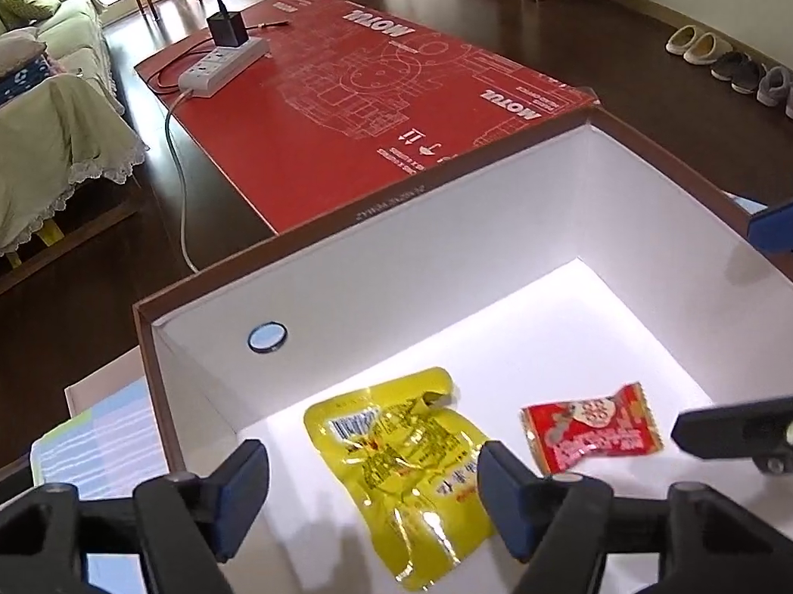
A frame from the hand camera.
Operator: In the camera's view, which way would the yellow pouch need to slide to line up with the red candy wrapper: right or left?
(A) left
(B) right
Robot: (B)
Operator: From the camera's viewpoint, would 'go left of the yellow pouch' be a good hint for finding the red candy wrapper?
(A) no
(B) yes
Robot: (A)
